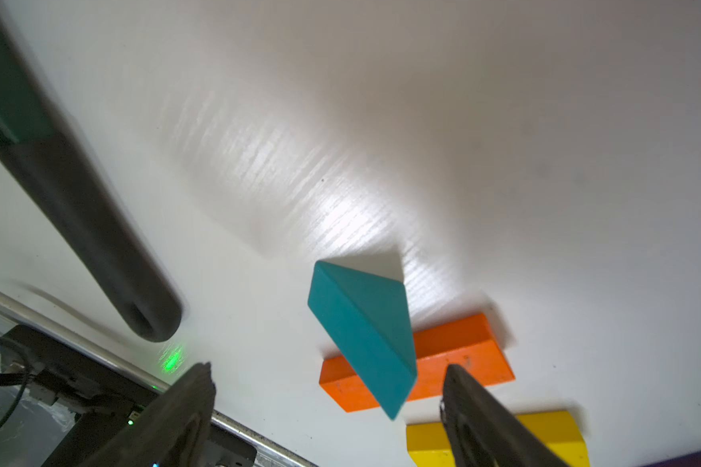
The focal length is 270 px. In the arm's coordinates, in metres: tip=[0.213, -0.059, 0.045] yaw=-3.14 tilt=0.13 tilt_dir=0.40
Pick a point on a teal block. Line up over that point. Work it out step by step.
Teal block: pixel (358, 303)
Going straight down, the gripper lands at: (332, 329)
Gap right in the image ≈ 0.010 m
Gap up in the image ≈ 0.015 m
Image right, in the arm's axes = (cos(yaw), sin(yaw)) = (cos(-3.14), sin(-3.14)) = (-1.000, -0.002)
Image up, in the arm's axes = (-sin(yaw), cos(yaw)) = (0.002, -1.000)
Move = gap right * image right + gap up * image up = 0.010 * (-1.000, -0.002) + 0.015 * (0.002, -1.000) = (-0.010, -0.015) m
Target = tip + move = (0.213, -0.059) + (-0.010, -0.015) = (0.203, -0.074) m
Distance to move = sqrt((-0.010)^2 + (-0.015)^2) = 0.018 m
Lined up before moving (within 0.02 m)? 0.018 < 0.02, so yes
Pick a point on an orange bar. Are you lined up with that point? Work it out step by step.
Orange bar: pixel (462, 343)
Going straight down, the gripper lands at: (332, 329)
Gap right in the image ≈ 0.055 m
Gap up in the image ≈ -0.006 m
Image right, in the arm's axes = (cos(yaw), sin(yaw)) = (cos(-3.14), sin(-3.14)) = (-1.000, -0.002)
Image up, in the arm's axes = (-sin(yaw), cos(yaw)) = (0.002, -1.000)
Move = gap right * image right + gap up * image up = 0.055 * (-1.000, -0.002) + (-0.006) * (0.002, -1.000) = (-0.055, 0.006) m
Target = tip + move = (0.213, -0.059) + (-0.055, 0.006) = (0.158, -0.053) m
Distance to move = sqrt((-0.055)^2 + 0.006^2) = 0.055 m
Lined up (within 0.02 m)? 0.055 >= 0.02, so no
